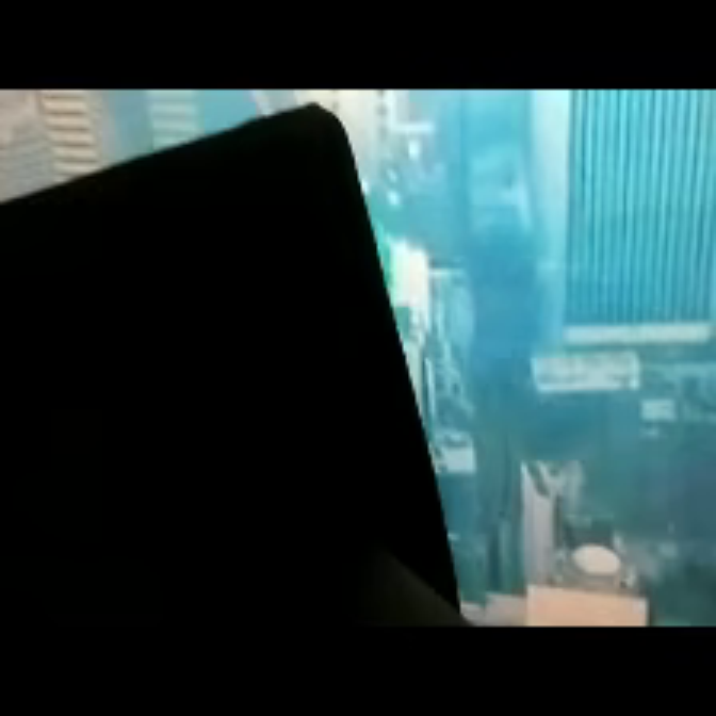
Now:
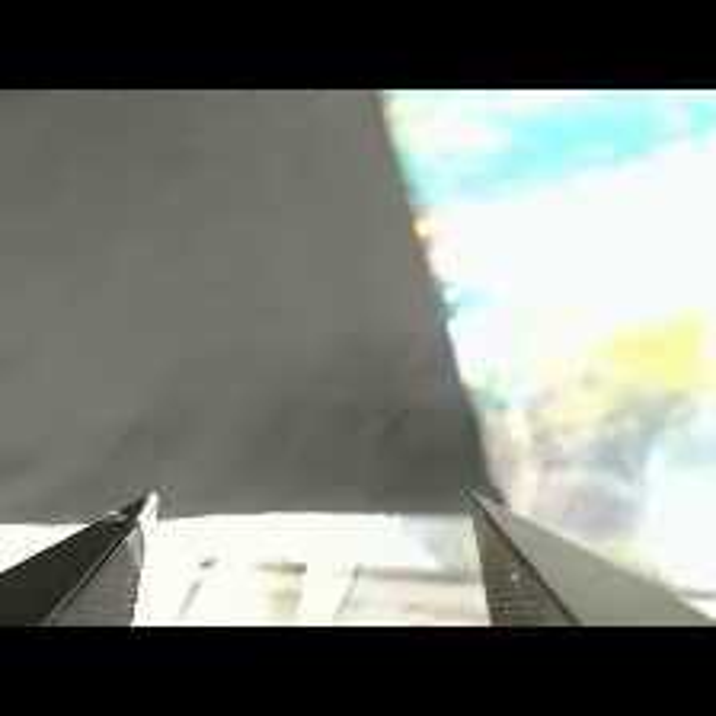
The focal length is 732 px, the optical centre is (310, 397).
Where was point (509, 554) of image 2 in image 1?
on the gripper
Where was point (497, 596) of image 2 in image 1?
on the gripper
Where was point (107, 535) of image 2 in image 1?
on the gripper
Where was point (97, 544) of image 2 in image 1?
on the gripper
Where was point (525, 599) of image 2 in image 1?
on the gripper
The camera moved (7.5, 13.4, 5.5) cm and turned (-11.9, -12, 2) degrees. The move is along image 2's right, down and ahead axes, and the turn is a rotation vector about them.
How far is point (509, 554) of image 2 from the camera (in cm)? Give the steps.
Same point in image 1: it moves with the camera, so can't triangulate
Depth by eye ~ 16.4 cm
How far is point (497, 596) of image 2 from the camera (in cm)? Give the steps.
Same point in image 1: it moves with the camera, so can't triangulate
Depth by eye ~ 17.5 cm
